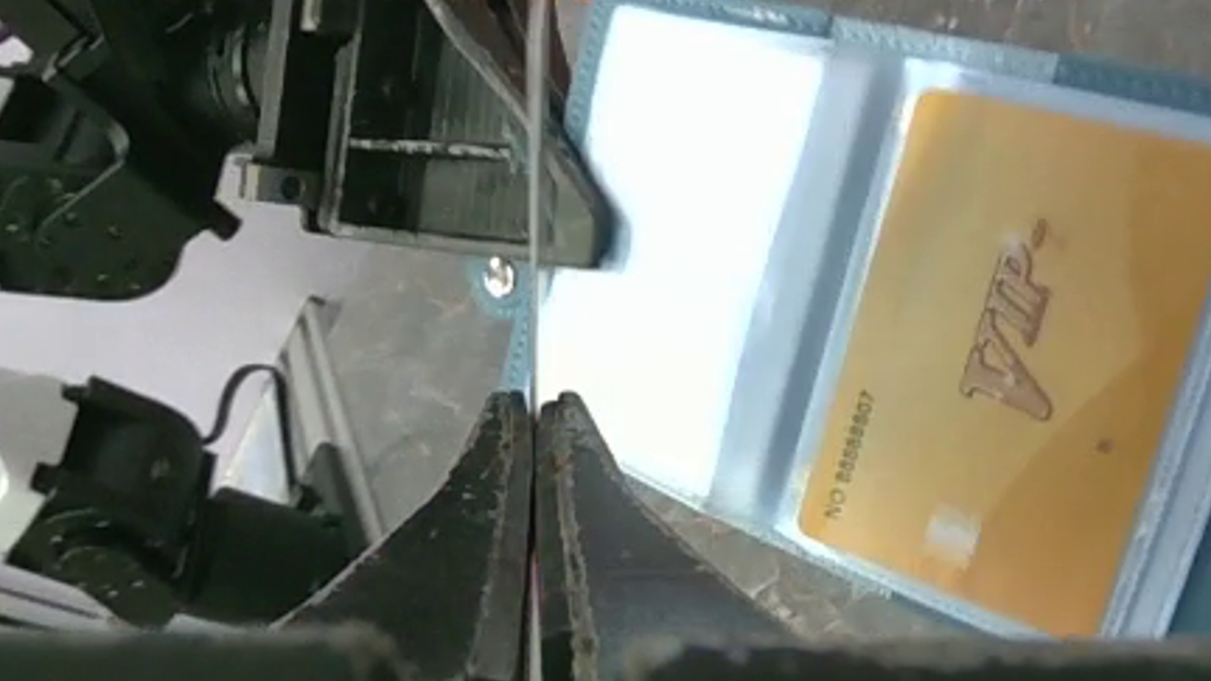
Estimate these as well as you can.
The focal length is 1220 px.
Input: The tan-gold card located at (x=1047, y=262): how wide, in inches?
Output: Approximately 2.1 inches.
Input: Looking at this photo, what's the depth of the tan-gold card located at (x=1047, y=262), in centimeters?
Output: The tan-gold card located at (x=1047, y=262) sits about 20.0 centimeters away.
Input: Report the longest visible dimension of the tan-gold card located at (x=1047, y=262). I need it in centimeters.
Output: 8.4 centimeters or so.
